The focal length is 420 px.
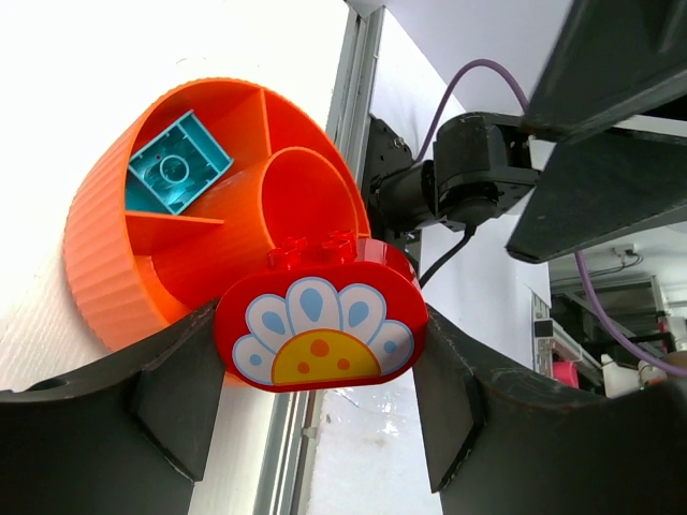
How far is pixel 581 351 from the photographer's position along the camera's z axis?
0.84 m

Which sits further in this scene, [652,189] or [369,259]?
[652,189]

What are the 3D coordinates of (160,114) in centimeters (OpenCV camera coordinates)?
(-7.7, -6.5, 18.3)

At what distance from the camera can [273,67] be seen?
0.37 m

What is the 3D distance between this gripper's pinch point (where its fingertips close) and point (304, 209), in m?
0.09

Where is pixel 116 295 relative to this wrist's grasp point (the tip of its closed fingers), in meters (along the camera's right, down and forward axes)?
(-0.078, -0.004, 0.010)

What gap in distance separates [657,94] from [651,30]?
1.7 cm

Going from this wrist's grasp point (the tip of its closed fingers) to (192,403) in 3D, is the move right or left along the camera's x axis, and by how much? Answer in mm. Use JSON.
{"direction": "left", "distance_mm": 31}

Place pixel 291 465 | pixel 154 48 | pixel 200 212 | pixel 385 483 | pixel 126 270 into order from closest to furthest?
pixel 126 270 → pixel 200 212 → pixel 154 48 → pixel 291 465 → pixel 385 483

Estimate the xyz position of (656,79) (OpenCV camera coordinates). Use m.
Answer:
(0.076, -0.043, 0.098)

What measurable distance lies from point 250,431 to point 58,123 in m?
0.22

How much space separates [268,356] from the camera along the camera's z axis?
0.13 m

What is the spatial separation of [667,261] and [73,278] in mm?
2840

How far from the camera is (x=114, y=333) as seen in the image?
0.18 metres

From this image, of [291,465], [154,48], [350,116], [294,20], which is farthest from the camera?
[350,116]

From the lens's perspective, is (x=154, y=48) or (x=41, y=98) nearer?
(x=41, y=98)

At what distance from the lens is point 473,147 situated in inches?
13.21

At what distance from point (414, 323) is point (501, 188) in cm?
25.2

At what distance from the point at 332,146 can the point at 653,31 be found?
0.540 feet

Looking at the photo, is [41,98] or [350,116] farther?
[350,116]

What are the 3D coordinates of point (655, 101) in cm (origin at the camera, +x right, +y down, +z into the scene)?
(7.8, -3.9, 10.2)

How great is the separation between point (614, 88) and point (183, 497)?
0.14m

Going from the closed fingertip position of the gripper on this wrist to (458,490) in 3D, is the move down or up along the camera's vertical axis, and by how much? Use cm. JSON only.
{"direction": "down", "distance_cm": 3.2}

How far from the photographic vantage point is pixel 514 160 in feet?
1.12

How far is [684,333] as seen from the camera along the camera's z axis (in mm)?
1987

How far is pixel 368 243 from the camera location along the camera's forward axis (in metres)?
0.13

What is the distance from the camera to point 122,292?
15.5cm
